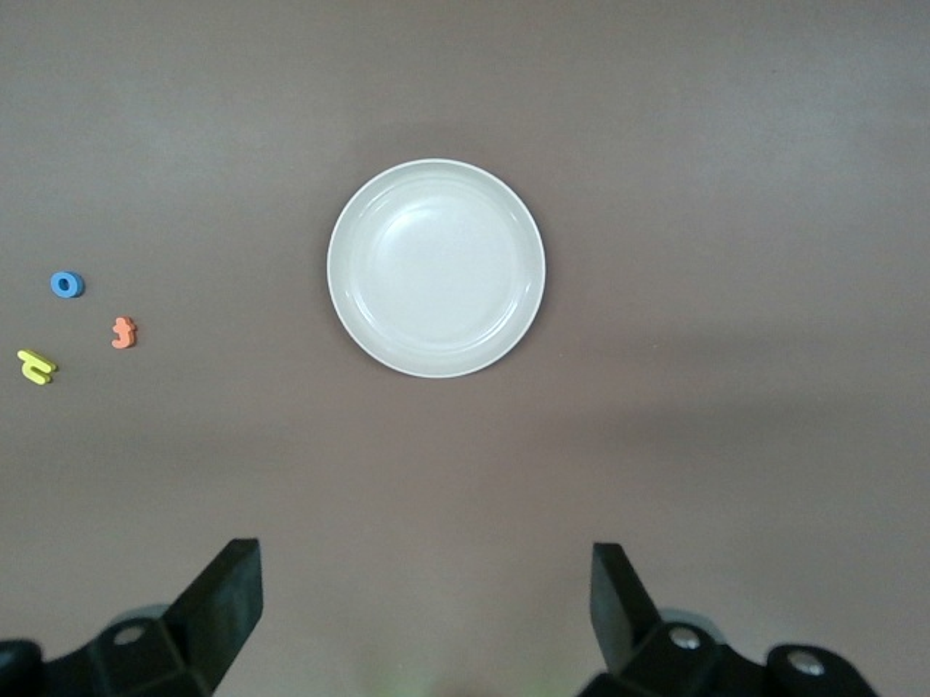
(1) Is the plate's width bigger than 48 centimetres?
Solution: No.
(2) What's the z-distance of the plate from the camera?
Solution: 52.8 centimetres.
